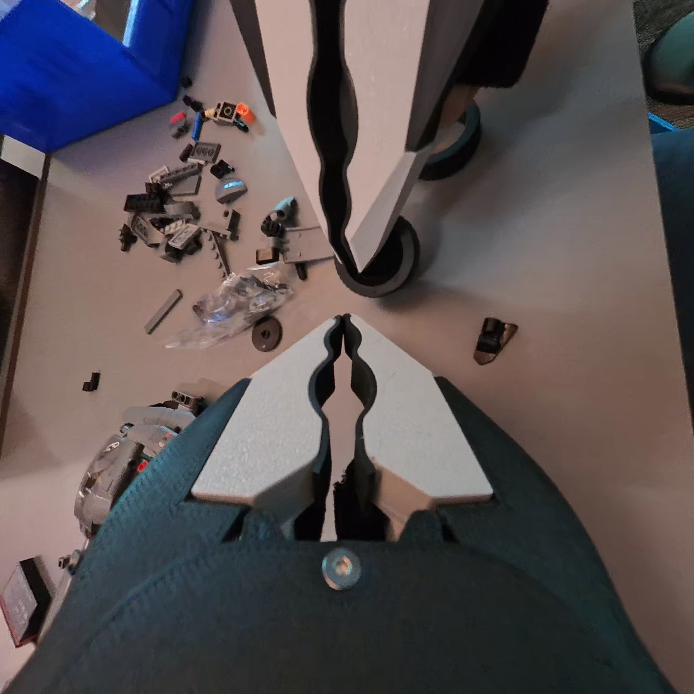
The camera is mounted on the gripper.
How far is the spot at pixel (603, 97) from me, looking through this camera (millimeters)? Depth: 149 mm.
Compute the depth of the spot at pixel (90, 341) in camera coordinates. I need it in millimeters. Looks like 307 mm.
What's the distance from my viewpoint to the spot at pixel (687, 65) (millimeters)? Close to 760 mm.
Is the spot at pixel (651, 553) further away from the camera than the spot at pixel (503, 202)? no
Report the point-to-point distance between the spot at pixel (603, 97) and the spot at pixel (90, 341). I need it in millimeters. Approximately 421 mm.
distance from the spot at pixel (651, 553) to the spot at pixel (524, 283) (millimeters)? That's roughly 118 mm.
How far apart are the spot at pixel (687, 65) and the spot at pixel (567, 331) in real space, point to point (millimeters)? 1157 mm
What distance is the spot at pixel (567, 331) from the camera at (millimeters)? About 141 mm.
